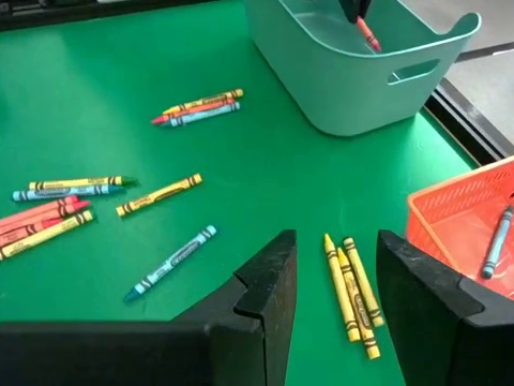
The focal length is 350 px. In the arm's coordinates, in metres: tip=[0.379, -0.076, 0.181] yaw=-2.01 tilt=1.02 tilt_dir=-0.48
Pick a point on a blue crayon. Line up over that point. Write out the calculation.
Blue crayon: at (207, 234)
Going straight down, the gripper lands at: (308, 367)
Gap right in the image ≈ -0.089 m
Gap up in the image ≈ 0.102 m
Image right, in the arm's axes = (cos(yaw), sin(yaw)) = (cos(-2.01), sin(-2.01)) = (-0.425, -0.905)
Image up, in the arm's axes = (-sin(yaw), cos(yaw)) = (0.905, -0.425)
Move = gap right × image right + gap up × image up = -0.089 × (-0.425, -0.905) + 0.102 × (0.905, -0.425) = (0.130, 0.037) m
Goal = tip + move = (0.379, -0.076) + (0.130, 0.037) = (0.509, -0.039) m
Distance to move = √(0.130² + 0.037²) = 0.135 m
Lined up before the move (within 0.02 m)? 0.135 ≥ 0.02, so no
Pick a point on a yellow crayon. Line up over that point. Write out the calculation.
Yellow crayon: at (353, 294)
Going straight down, the gripper lands at: (308, 367)
Gap right in the image ≈ 0.037 m
Gap up in the image ≈ 0.054 m
Image right, in the arm's axes = (cos(yaw), sin(yaw)) = (cos(-2.01), sin(-2.01)) = (-0.425, -0.905)
Image up, in the arm's axes = (-sin(yaw), cos(yaw)) = (0.905, -0.425)
Move = gap right × image right + gap up × image up = 0.037 × (-0.425, -0.905) + 0.054 × (0.905, -0.425) = (0.033, -0.056) m
Goal = tip + move = (0.379, -0.076) + (0.033, -0.056) = (0.412, -0.132) m
Distance to move = √(0.033² + (-0.056)²) = 0.065 m
Lined up before the move (within 0.02 m)? 0.065 ≥ 0.02, so no
